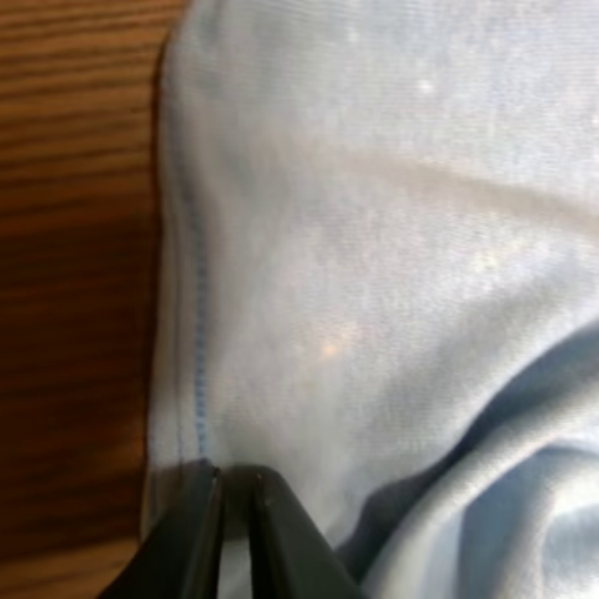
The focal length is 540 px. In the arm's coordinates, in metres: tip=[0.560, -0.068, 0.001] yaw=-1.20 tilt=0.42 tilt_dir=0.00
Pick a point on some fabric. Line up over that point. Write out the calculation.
Fabric: pixel (465, 338)
Spot straight below the gripper: (235, 492)
Gap right in the image ≈ 0.041 m
Gap up in the image ≈ 0.027 m
Image right, in the arm's axes = (cos(yaw), sin(yaw)) = (cos(-1.20), sin(-1.20)) = (0.362, -0.932)
Image up, in the arm's axes = (-sin(yaw), cos(yaw)) = (0.932, 0.362)
Move = gap right × image right + gap up × image up = 0.041 × (0.362, -0.932) + 0.027 × (0.932, 0.362) = (0.040, -0.028) m
Target = tip + move = (0.560, -0.068) + (0.040, -0.028) = (0.600, -0.096) m
Distance to move = √(0.040² + (-0.028)²) = 0.049 m
Lined up already (within 0.02 m)? 0.049 ≥ 0.02, so no
